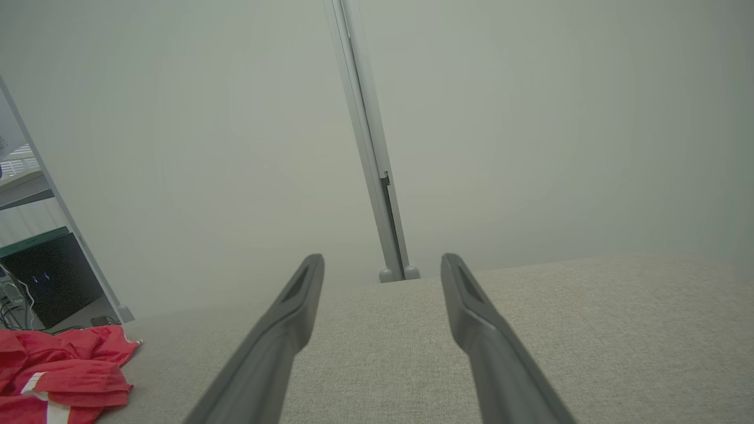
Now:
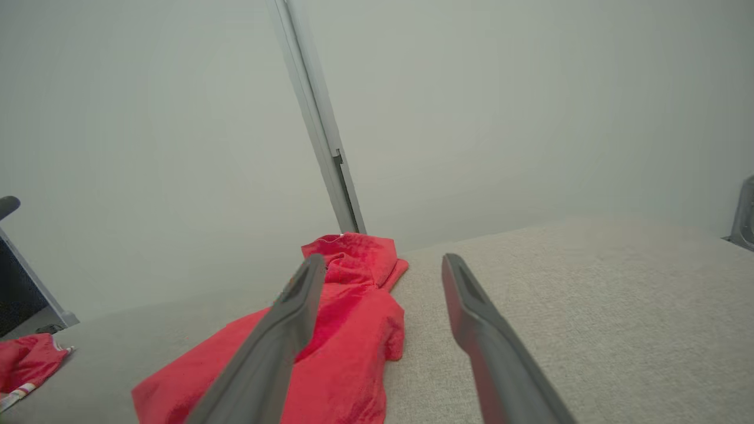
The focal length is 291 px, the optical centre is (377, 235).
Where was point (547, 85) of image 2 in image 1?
[599, 117]
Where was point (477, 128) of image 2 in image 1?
[525, 156]
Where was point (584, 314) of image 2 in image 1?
[641, 352]
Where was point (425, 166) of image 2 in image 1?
[469, 191]
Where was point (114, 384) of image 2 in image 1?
[184, 378]
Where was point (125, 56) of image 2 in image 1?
[202, 80]
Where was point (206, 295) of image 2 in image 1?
[261, 302]
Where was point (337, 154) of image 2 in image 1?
[385, 176]
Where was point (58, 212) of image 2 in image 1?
[128, 215]
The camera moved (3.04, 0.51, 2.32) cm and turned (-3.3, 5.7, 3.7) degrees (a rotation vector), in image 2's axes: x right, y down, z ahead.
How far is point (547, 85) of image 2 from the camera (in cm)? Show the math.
Same point in image 1: (599, 117)
Lens distortion: small
Without the rotation = (599, 117) rotated by (3.3, -5.7, -3.7) degrees = (553, 93)
Disparity in y = 93 - 85 = 8 px, too small to triangulate
Depth ≈ 59.5 cm
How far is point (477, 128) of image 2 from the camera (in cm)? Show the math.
Same point in image 1: (525, 156)
Lens distortion: small
Without the rotation = (525, 156) rotated by (3.3, -5.7, -3.7) degrees = (487, 133)
Disparity in x = 487 - 477 = 10 px
Pixels from centre = 487 - 377 = 110 px
Depth = (focal length · move right - pixels from centre · move ahead) / disparity = (291 · 3.04 - 110 · 2.32) / 10 = (884.64 - 255.2) / 10 = 629.44 / 10 = 62.9 cm
